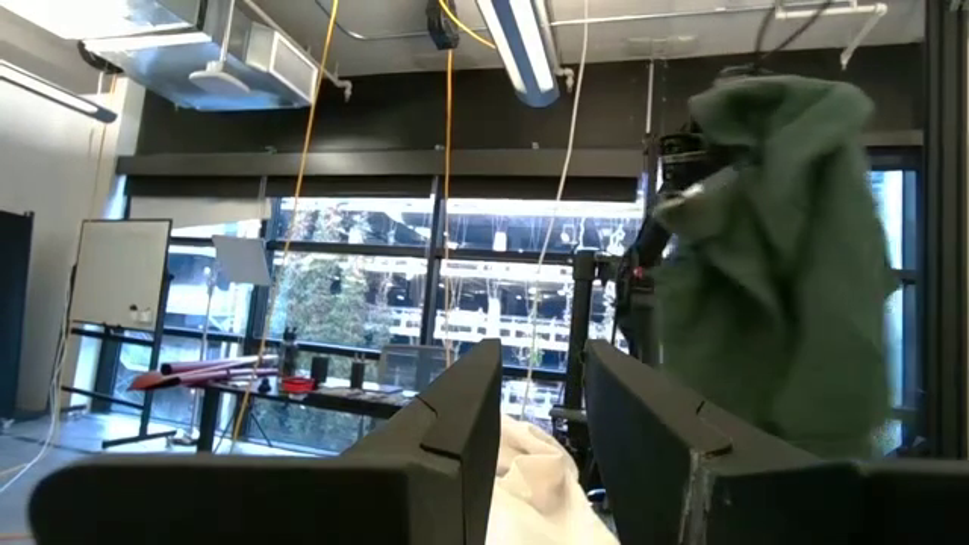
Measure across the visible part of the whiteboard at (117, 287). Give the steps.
Physical size ≈ 89.7 cm
Edge pixels: (113, 324), (127, 221)
Size in the image = √((127 − 113)² + (324 − 221)²) = 104 px
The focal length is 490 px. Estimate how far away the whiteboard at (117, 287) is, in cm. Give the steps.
Depth = focal length × physical size ÷ size in the image = 490 × 89.7 ÷ 104 = 422.6 cm
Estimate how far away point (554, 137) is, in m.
3.58
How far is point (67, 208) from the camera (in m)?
4.32
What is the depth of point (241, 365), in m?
2.90
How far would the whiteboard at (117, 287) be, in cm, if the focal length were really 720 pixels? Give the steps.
Depth = focal length × physical size ÷ size in the image = 720 × 89.7 ÷ 104 = 621.0 cm
